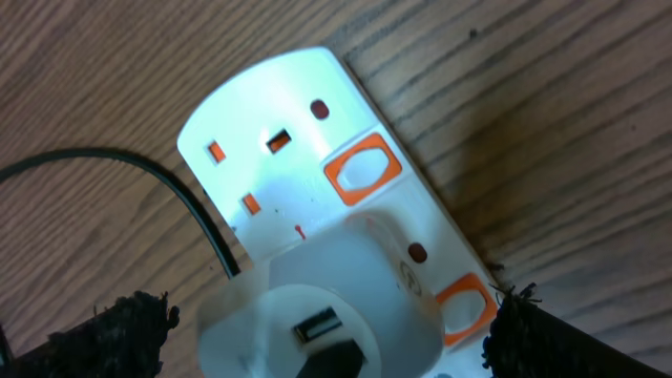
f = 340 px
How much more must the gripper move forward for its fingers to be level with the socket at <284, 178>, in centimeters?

3.3

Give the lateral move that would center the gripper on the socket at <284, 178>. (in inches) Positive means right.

-0.6

